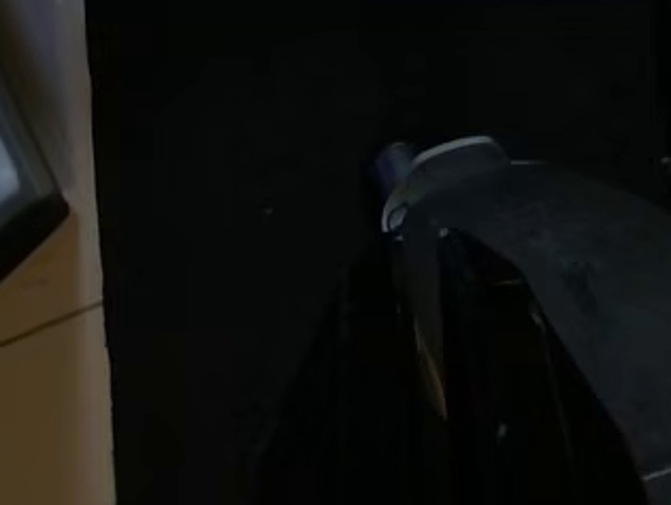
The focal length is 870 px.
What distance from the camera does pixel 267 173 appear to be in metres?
0.616

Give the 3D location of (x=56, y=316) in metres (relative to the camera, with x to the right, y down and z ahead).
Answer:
(-0.197, 0.044, 0.633)

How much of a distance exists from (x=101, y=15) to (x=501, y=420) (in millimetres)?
550

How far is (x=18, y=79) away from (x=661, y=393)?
545 millimetres

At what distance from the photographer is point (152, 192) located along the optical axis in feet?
2.013

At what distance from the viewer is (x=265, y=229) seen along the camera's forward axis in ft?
2.058

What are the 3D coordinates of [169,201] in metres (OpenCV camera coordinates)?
(-0.116, -0.037, 0.617)

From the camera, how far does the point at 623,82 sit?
0.599 m

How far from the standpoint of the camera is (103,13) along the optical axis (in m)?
0.572

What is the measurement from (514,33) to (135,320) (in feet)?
1.109

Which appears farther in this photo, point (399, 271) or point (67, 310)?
point (67, 310)

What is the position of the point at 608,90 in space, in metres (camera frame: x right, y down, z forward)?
(0.193, -0.114, 0.600)

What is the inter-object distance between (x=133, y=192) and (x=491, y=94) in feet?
0.850

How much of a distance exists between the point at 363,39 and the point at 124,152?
18.2 cm

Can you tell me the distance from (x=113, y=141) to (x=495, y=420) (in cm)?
55.3

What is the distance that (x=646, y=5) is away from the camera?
0.589 m

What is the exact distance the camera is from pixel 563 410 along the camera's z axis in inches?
3.13

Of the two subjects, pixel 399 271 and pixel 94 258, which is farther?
pixel 94 258

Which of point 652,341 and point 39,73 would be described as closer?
point 652,341

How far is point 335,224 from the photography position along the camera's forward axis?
0.627 meters

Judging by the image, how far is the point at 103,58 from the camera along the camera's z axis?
1.902 ft
